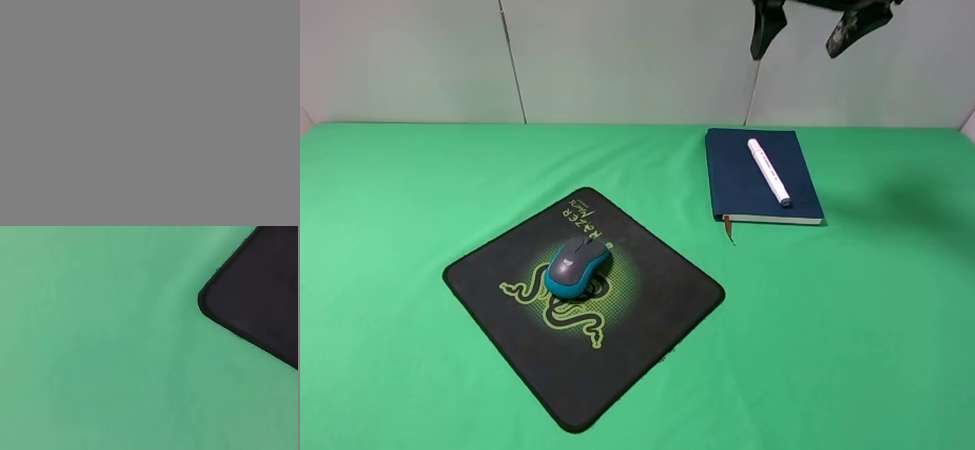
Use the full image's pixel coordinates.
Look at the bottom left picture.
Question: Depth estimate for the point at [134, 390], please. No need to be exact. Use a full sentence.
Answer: The point at [134, 390] sits 392 millimetres from the camera.

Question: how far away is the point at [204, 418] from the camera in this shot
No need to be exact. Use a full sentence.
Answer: From where the picture was taken, the point at [204, 418] is about 380 millimetres away.

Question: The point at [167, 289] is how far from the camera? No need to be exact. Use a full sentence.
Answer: The distance between the lens and the point at [167, 289] is 437 millimetres.

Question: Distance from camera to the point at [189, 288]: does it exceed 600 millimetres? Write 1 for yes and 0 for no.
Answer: 0

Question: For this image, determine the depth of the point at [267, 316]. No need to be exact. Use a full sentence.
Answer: From the viewpoint of this photo, the point at [267, 316] is 420 millimetres away.

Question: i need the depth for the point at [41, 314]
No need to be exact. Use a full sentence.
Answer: The distance from the camera to the point at [41, 314] comes out to 427 millimetres.

